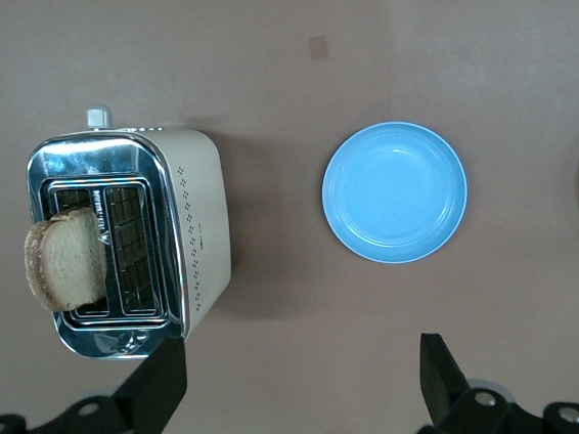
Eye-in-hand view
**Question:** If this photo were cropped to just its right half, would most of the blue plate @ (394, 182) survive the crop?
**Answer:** Yes

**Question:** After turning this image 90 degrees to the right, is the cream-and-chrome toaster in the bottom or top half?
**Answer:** Top

